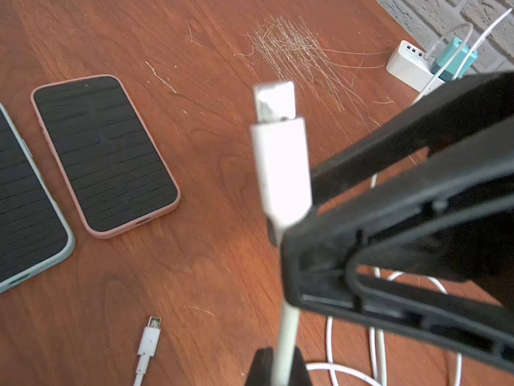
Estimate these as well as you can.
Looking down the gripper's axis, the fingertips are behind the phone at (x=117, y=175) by 6.2 inches.
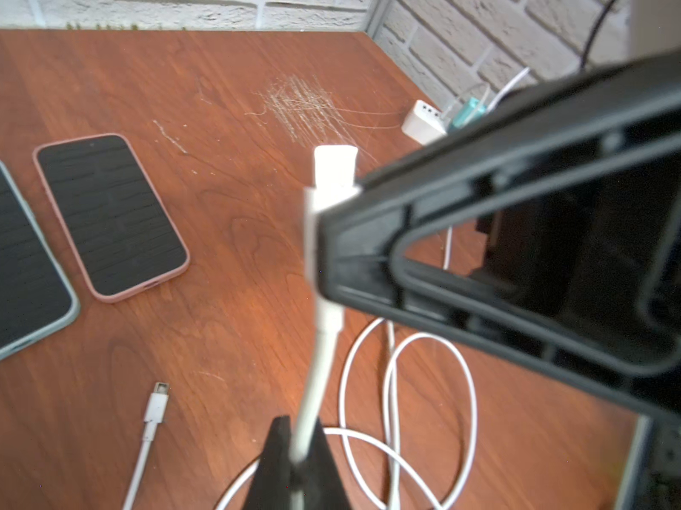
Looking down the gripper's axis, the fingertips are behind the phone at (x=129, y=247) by 5.8 inches.
